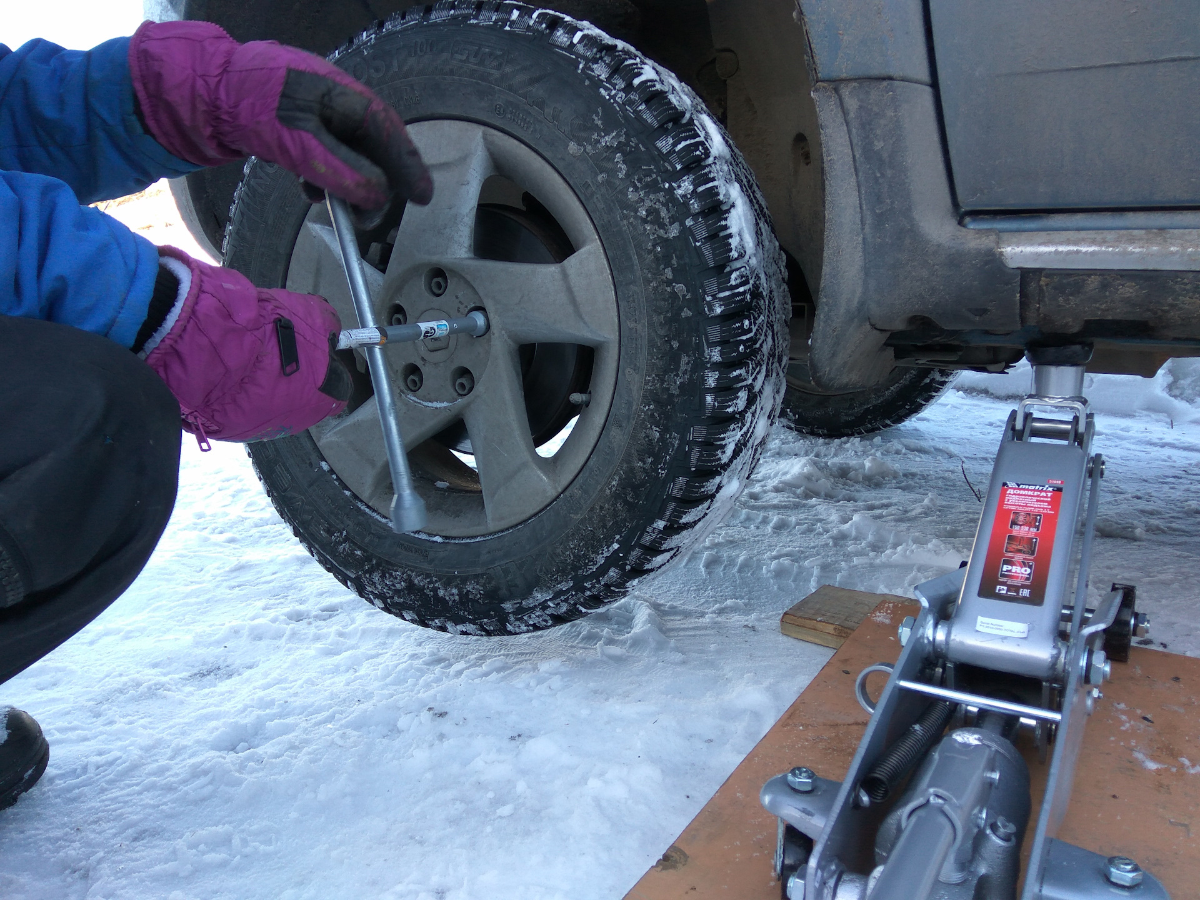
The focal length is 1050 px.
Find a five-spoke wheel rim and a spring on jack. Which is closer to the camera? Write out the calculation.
Five-spoke wheel rim: at (474, 361), depth: about 107.9 cm
Spring on jack: at (907, 750), depth: about 75.5 cm
Depths: 75.5 < 107.9
Closer to the camera: spring on jack
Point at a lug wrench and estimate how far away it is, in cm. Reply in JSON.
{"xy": [378, 365], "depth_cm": 92.6}
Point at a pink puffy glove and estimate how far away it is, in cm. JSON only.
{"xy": [271, 113], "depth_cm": 92.0}
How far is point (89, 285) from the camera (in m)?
0.770
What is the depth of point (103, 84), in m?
0.911
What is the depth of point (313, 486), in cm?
117.4
